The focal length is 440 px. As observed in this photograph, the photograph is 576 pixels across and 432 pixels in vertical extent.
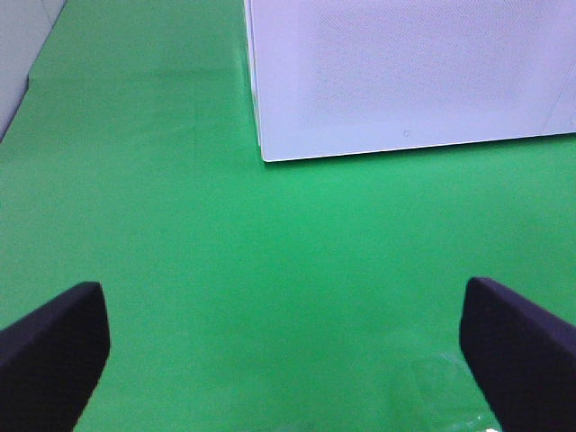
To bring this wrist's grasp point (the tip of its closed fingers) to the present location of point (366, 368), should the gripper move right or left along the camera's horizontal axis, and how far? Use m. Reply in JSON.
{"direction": "right", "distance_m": 0.068}

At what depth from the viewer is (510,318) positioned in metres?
0.099

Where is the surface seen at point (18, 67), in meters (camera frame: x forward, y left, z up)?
(0.672, 0.401, 0.193)

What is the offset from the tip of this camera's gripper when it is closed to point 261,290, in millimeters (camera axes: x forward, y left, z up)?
(311, 24, -60)

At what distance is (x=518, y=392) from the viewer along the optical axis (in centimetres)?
9.7

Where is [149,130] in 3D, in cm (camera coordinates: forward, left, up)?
(60.2, 18.4, 8.9)

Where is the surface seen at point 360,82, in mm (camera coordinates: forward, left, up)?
(479, -80, 123)

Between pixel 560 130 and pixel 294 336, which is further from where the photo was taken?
pixel 560 130

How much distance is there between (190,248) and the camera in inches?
18.38

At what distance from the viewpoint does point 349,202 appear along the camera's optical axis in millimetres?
508

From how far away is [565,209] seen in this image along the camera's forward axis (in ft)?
1.631

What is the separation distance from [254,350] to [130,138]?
34.4 centimetres

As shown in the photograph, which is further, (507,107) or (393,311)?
(507,107)

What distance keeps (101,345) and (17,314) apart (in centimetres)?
37.1

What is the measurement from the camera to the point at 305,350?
390 millimetres

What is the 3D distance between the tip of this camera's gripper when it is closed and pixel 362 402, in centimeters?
28.0

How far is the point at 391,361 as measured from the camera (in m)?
0.382

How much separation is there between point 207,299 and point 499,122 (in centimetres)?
40.5

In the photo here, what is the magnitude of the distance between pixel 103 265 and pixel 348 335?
255 mm

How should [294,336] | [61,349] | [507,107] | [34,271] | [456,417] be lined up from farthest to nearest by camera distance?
[507,107]
[34,271]
[294,336]
[456,417]
[61,349]

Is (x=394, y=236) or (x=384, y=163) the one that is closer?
(x=394, y=236)

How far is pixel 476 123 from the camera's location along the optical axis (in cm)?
54.6

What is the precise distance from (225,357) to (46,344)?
31.5cm

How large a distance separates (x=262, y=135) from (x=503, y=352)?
42.3 centimetres

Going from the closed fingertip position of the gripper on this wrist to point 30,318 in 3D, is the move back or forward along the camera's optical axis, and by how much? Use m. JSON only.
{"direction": "back", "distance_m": 0.027}

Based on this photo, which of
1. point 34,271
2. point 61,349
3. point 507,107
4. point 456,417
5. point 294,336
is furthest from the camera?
point 507,107

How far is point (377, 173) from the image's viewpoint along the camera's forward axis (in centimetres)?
54.0
